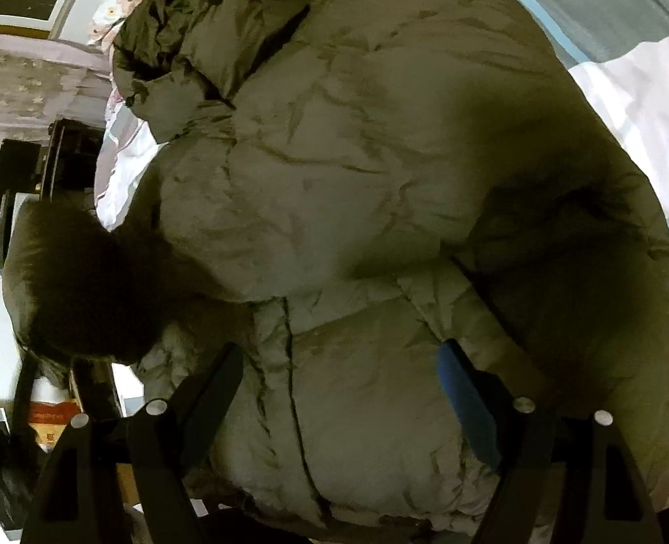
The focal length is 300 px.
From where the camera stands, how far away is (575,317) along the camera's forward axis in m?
0.127

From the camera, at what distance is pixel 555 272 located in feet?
0.452

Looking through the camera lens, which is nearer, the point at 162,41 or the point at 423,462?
the point at 423,462

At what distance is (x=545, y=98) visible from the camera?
11.5 cm

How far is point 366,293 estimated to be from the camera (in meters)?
0.203

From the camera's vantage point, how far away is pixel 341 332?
21.0 cm

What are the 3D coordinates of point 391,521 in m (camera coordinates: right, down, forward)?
(0.043, 0.197, 0.177)

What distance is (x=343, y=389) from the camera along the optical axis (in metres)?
0.199

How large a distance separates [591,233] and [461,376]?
0.117 m

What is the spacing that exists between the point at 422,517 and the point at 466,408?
0.160m

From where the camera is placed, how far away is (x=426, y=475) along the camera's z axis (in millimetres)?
158

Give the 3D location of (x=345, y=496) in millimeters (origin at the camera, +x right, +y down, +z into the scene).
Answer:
(7, 177, 192)

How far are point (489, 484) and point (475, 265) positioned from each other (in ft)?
0.461

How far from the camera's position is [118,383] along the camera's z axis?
579 millimetres

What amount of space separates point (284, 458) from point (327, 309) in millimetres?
138

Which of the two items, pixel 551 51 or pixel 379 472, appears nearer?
pixel 551 51

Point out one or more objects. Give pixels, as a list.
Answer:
- olive-green hooded puffer jacket (346,165)
- flowered pillow (119,8)

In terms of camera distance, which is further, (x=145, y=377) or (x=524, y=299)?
(x=145, y=377)
